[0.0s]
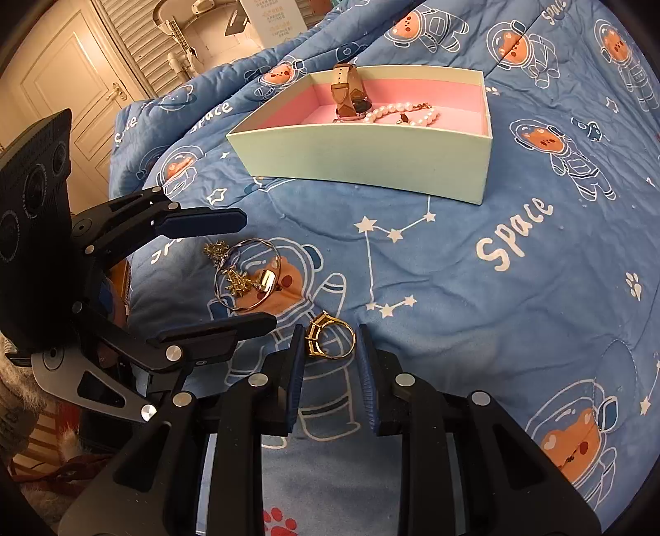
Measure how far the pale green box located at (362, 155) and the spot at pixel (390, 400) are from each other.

13.6 centimetres

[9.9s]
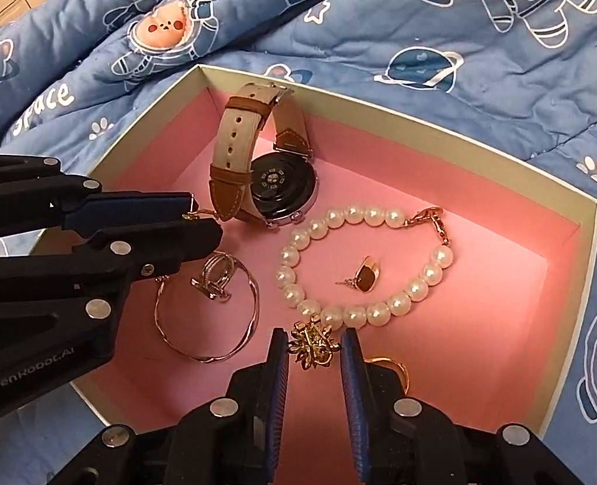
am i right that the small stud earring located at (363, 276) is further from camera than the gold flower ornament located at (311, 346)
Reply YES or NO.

YES

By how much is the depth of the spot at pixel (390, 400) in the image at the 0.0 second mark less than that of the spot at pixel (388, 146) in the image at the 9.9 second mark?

7.3 centimetres

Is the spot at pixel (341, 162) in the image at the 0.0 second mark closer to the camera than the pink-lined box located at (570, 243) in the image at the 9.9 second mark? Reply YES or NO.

NO

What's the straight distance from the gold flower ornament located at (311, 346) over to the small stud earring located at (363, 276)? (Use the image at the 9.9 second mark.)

3.9 centimetres

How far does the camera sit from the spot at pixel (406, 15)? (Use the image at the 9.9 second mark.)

17.6 centimetres

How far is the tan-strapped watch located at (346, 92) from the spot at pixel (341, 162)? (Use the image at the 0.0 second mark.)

10.3 centimetres

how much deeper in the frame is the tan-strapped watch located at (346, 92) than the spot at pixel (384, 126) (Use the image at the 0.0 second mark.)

7.8 centimetres

